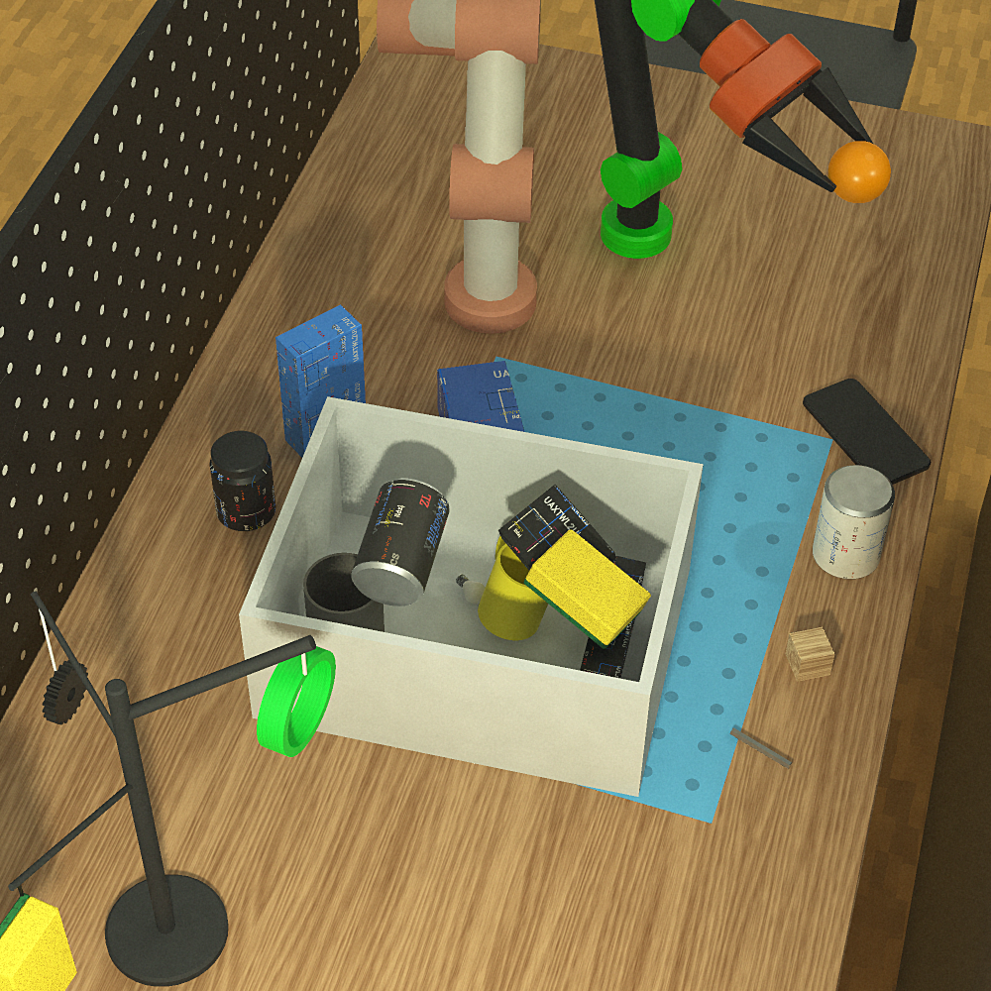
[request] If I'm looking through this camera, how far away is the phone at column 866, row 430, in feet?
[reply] Close to 7.8 feet.
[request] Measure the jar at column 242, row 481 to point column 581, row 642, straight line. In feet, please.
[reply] 1.3 feet
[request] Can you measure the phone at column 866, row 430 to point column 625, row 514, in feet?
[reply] ~1.2 feet
